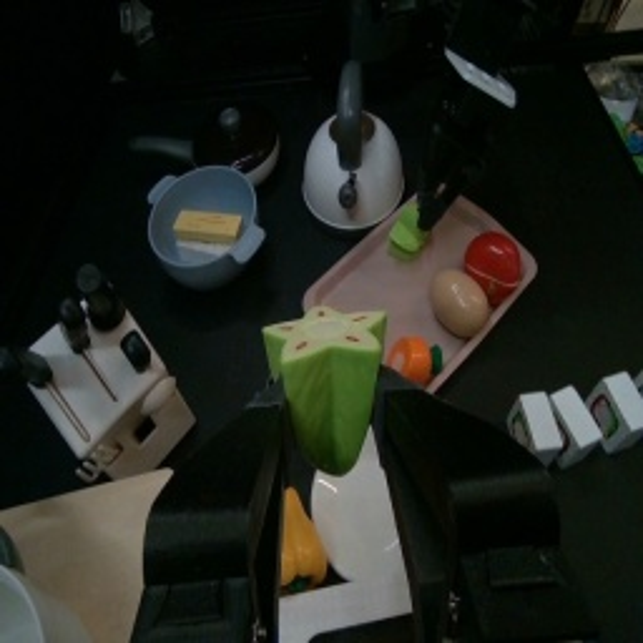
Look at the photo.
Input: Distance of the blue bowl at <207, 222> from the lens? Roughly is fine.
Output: 43 cm
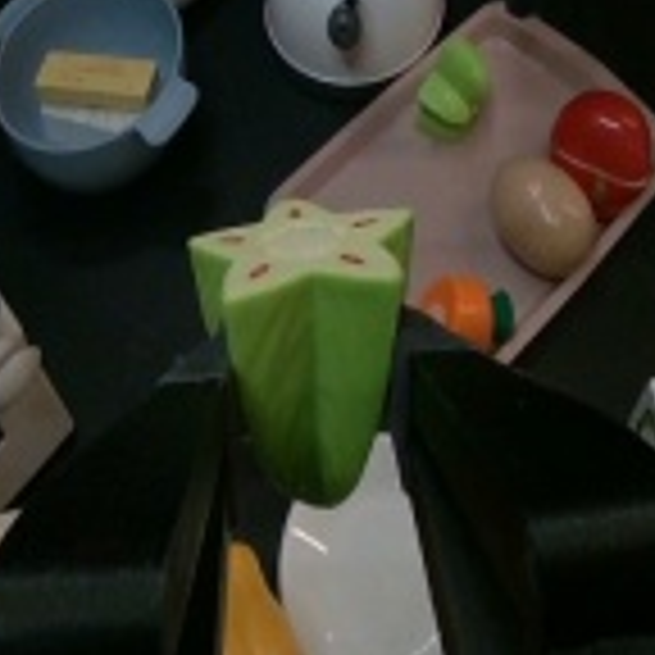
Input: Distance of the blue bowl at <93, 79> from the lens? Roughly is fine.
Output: 42 cm
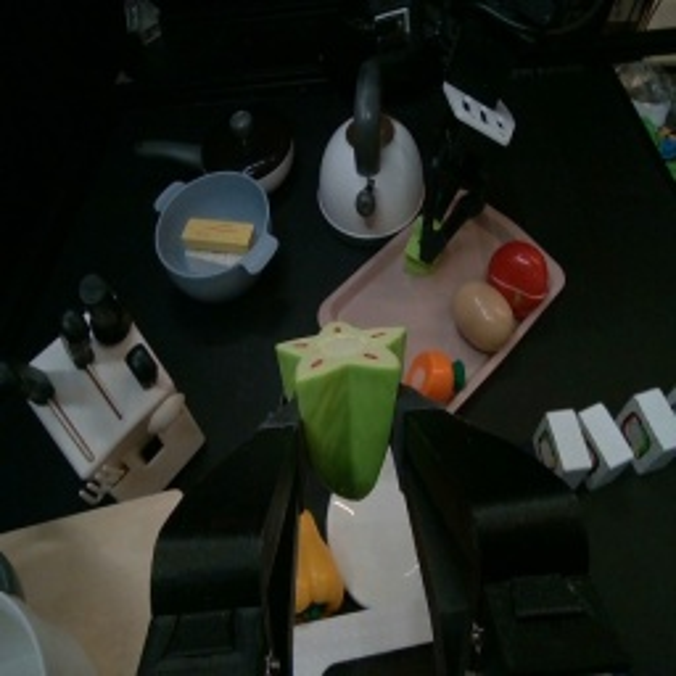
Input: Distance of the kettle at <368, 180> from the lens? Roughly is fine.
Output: 42 cm
